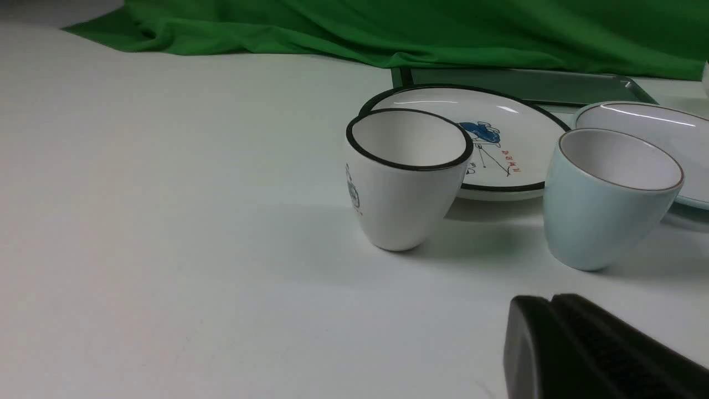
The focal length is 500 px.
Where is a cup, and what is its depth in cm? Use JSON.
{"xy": [603, 205], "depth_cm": 28.5}
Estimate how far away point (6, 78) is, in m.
0.502
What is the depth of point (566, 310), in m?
0.106
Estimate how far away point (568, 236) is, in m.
0.316
